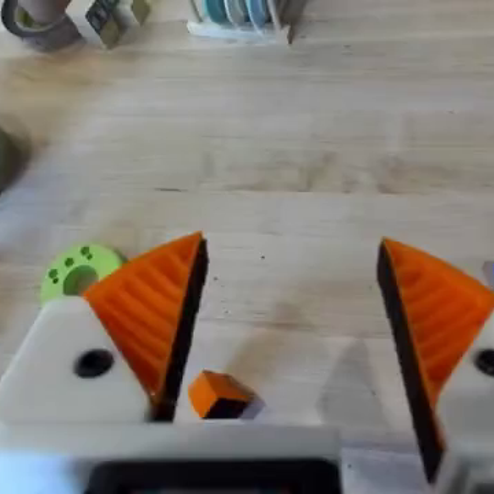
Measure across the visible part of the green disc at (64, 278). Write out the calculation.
Real span ≈ 8.4 cm
Edges: (40, 295), (108, 248)
Span in the image = √((108 - 40)² + (295 - 248)²) = 83 px
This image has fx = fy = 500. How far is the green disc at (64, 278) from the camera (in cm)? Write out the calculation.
Distance from the camera = focal length · real span / span in the image = 500 · 8.4 / 83 = 50.6 cm
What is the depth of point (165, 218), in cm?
51.5
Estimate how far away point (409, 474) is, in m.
0.389
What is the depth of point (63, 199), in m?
0.551
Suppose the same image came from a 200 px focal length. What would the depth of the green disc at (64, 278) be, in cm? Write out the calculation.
Distance from the camera = focal length · real span / span in the image = 200 · 8.4 / 83 = 20.2 cm
